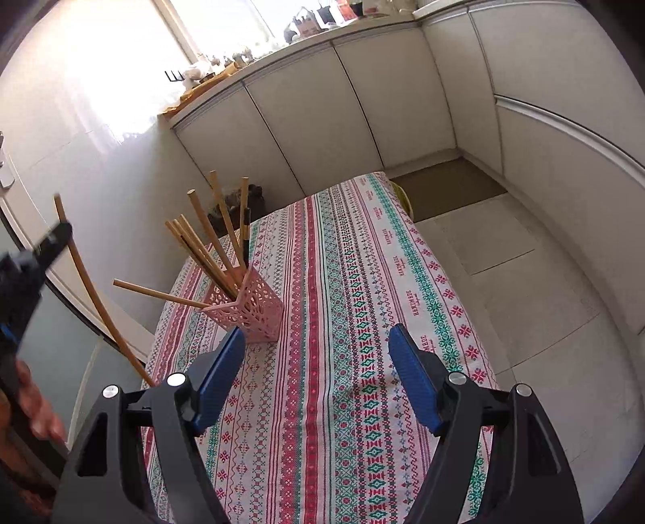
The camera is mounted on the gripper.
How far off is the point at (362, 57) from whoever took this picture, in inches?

28.5 inches.

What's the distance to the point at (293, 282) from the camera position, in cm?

42.0 centimetres.

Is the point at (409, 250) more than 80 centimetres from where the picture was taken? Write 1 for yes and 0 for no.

0

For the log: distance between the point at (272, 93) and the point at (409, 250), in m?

0.898 metres.

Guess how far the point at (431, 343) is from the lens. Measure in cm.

24.3 centimetres.

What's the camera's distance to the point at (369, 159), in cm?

105.1 centimetres.

